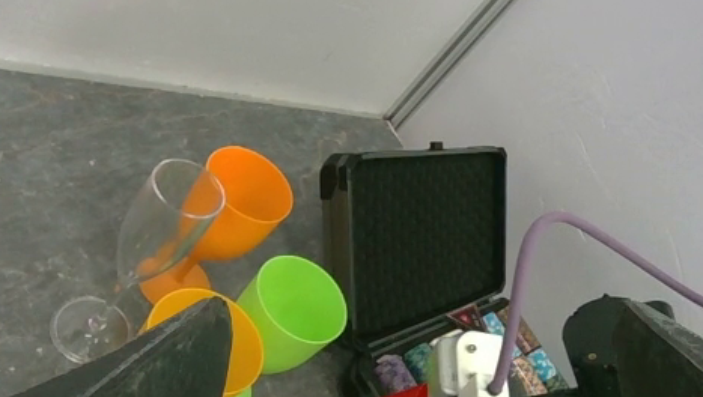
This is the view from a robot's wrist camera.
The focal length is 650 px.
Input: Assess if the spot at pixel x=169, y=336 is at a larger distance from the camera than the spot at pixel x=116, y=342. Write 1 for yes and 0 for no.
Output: 0
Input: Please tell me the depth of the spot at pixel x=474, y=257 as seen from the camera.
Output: approx. 87.7 cm
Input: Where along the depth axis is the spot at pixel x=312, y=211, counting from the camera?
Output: approx. 87.9 cm
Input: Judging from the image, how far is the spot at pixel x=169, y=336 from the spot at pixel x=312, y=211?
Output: approx. 75.6 cm
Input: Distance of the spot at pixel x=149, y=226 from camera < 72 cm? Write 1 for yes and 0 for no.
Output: 1
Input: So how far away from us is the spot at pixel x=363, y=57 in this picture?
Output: approx. 102.3 cm
